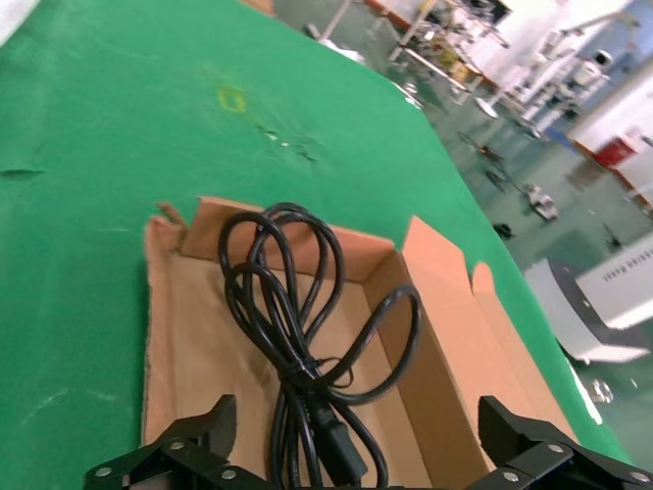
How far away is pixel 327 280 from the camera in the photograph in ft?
1.161

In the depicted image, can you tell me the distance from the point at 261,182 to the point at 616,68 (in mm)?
6628

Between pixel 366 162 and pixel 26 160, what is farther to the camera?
pixel 366 162

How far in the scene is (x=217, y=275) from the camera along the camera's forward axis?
291mm

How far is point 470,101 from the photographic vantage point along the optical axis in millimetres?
4767

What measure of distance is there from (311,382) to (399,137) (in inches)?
20.35

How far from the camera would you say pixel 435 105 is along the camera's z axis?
3895mm

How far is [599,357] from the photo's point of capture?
2015mm

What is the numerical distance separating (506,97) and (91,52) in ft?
19.066

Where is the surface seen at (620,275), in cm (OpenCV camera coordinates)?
(145.4, 14.0, 196.7)

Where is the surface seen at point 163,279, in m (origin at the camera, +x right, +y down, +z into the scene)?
(-0.104, 0.020, 0.252)

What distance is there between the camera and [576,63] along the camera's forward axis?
4.894 m

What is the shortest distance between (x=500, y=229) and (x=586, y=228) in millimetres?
1900

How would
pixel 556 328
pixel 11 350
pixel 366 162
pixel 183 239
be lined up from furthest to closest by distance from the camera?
pixel 556 328, pixel 366 162, pixel 183 239, pixel 11 350

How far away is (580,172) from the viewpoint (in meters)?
5.459

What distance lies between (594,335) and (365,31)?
11.891ft

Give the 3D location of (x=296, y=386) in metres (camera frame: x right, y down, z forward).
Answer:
(-0.019, 0.081, 0.233)

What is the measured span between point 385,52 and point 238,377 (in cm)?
435.9

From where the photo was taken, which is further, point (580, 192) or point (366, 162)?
point (580, 192)

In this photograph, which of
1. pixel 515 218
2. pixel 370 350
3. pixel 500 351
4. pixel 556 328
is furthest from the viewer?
pixel 515 218

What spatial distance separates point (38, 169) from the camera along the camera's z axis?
24.8cm

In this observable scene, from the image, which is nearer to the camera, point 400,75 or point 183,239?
point 183,239

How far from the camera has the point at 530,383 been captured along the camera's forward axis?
0.424 metres
